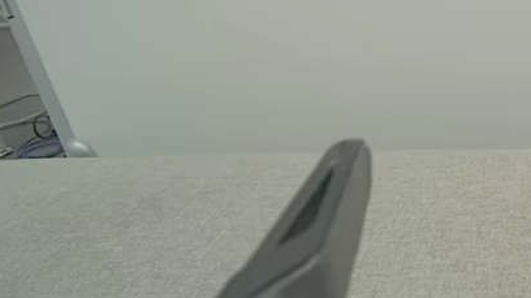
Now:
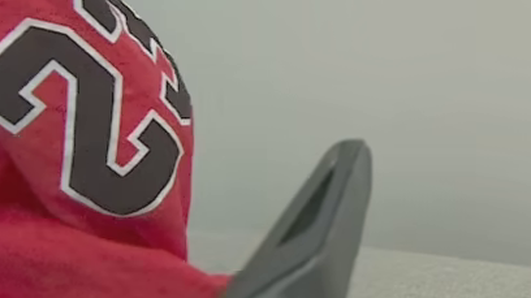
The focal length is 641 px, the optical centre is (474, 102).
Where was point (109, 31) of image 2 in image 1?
moved
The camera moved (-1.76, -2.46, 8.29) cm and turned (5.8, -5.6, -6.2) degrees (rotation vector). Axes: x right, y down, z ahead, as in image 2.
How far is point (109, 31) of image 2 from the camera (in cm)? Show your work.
In image 1: it moved, so can't triangulate
Depth ≈ 25.1 cm
